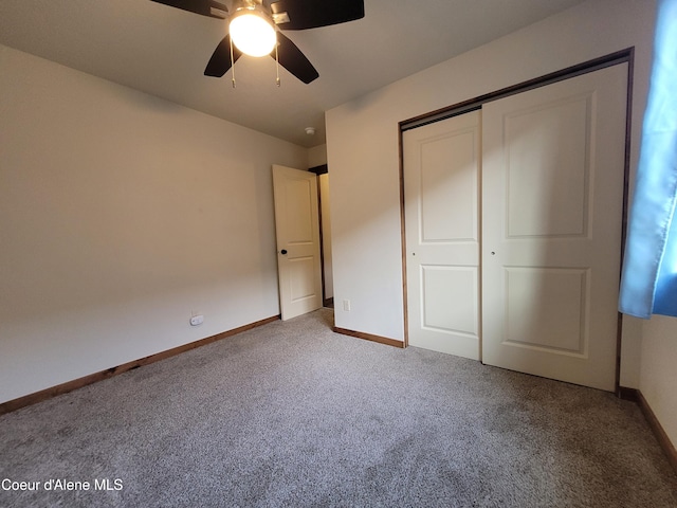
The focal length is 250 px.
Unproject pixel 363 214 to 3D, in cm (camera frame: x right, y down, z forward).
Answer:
(25, -39, 254)

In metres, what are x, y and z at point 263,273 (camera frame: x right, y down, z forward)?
(-0.96, 0.25, 3.28)

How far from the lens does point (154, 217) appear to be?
2.37 m

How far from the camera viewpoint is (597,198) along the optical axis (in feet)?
5.14

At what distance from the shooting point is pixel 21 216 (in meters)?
1.75

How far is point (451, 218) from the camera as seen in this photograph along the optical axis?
211 centimetres

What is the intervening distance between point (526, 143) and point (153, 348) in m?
3.46

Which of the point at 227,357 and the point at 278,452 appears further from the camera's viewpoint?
the point at 227,357

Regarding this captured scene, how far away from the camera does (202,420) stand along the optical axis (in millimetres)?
1530

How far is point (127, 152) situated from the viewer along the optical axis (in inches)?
86.7

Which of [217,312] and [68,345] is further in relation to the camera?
[217,312]

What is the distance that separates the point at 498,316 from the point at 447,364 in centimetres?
54

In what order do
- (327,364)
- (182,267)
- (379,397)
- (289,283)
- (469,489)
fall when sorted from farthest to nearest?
(289,283) → (182,267) → (327,364) → (379,397) → (469,489)

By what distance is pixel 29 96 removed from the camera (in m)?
1.77

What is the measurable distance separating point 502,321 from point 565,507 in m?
1.13

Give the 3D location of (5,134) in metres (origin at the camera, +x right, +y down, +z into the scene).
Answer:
(-2.21, -0.79, 1.70)

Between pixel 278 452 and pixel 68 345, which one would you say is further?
pixel 68 345

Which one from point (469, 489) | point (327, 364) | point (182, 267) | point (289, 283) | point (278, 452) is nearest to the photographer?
point (469, 489)

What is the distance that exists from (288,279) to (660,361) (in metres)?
3.15

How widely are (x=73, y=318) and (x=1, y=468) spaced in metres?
0.96

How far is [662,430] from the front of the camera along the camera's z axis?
1211 mm

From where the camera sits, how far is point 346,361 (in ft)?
7.18

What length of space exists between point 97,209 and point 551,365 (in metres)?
3.61
